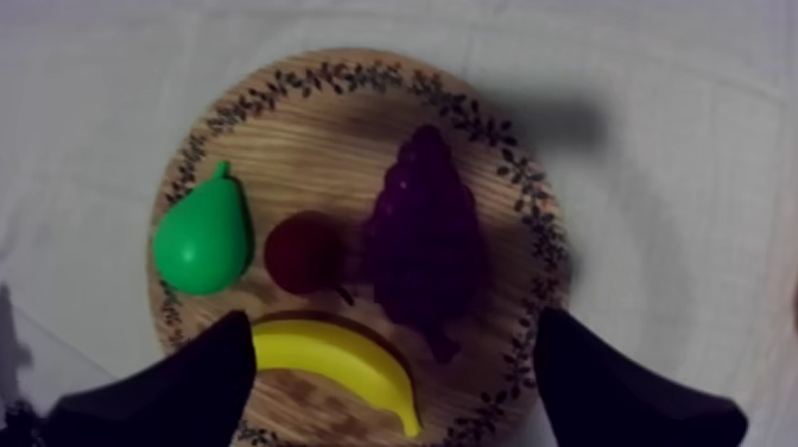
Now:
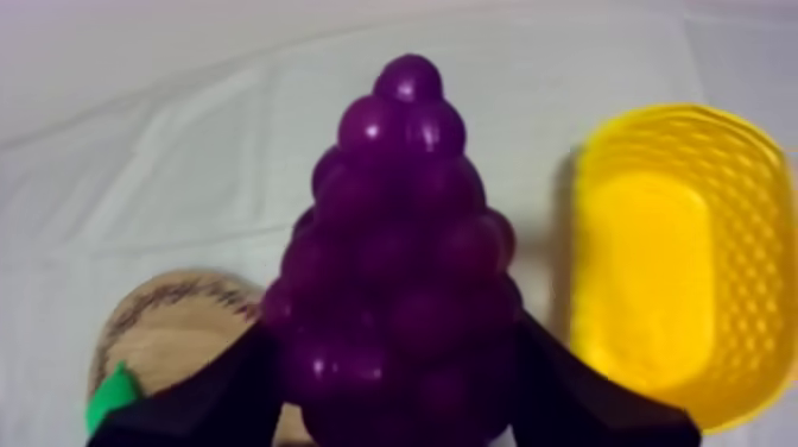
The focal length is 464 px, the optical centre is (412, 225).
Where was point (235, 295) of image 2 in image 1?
[455, 102]
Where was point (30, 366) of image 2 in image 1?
[70, 154]
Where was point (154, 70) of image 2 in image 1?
out of view
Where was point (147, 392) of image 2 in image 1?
[255, 215]
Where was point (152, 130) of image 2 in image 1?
out of view
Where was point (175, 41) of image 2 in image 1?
out of view
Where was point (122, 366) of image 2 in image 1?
[223, 171]
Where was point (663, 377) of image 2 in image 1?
out of view
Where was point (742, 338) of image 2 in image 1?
out of view
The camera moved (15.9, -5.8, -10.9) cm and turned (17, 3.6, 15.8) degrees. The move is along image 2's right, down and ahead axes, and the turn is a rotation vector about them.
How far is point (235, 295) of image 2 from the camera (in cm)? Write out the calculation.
In image 1: (455, 102)
Lens distortion: too large to triangulate
Estimated depth: about 39.6 cm
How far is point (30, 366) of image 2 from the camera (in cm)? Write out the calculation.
In image 1: (70, 154)
Lens distortion: too large to triangulate
Estimated depth: about 43.4 cm
